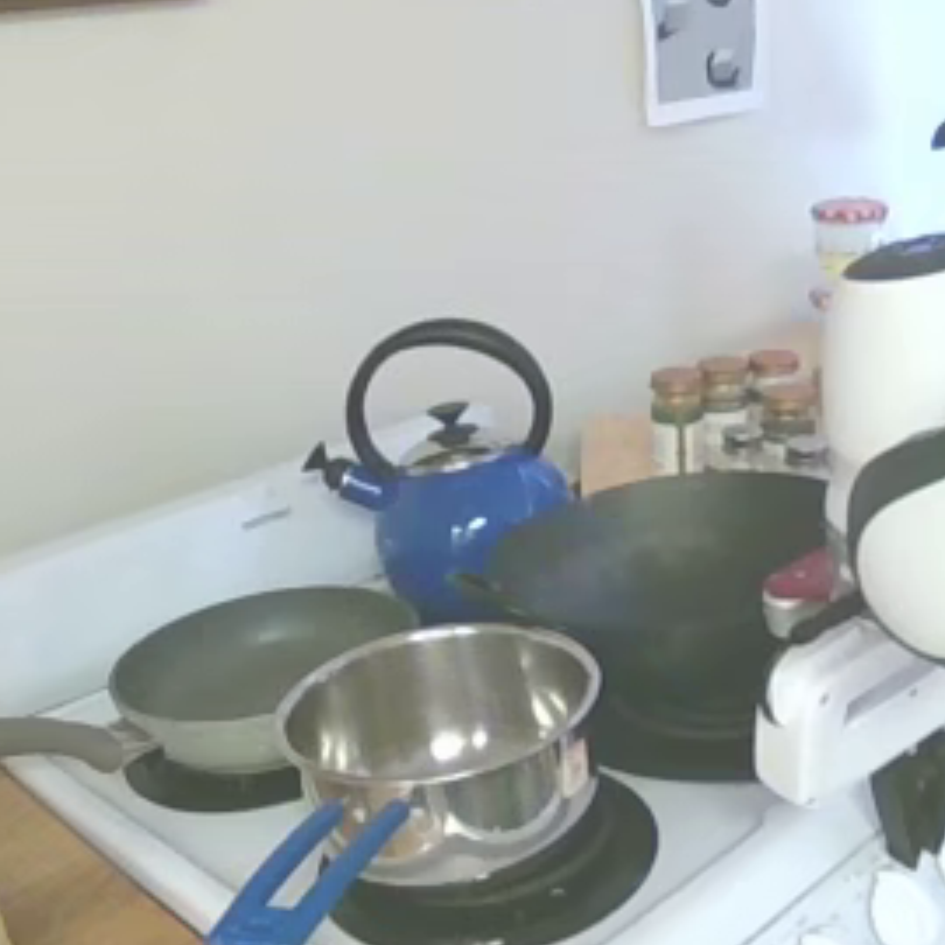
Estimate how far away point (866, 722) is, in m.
0.67
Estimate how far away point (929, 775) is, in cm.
72.8
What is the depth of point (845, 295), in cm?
60.0
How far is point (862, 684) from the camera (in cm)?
65.4
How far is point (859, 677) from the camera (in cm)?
65.0
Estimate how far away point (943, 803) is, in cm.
74.6
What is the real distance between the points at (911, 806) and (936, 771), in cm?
2.3
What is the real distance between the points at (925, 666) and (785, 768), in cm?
9.0
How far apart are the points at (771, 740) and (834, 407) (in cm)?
16.3
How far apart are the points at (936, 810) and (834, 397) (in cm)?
25.8
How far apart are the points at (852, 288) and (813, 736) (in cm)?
20.8
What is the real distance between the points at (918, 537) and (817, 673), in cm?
15.3
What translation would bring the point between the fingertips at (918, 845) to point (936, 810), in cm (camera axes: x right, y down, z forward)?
0.4, -2.4, -2.2
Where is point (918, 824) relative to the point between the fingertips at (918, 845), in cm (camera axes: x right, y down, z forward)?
-0.7, -1.8, -2.8
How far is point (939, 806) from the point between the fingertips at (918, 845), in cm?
3.4
